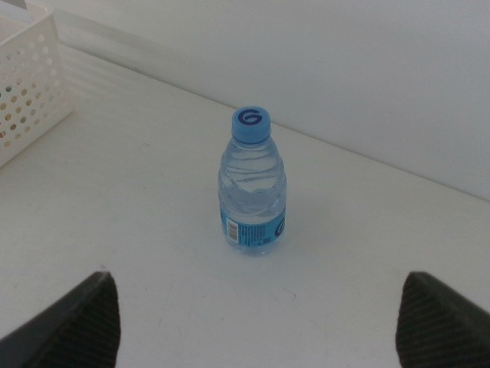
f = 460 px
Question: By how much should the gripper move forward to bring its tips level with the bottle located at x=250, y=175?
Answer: 10.7 in

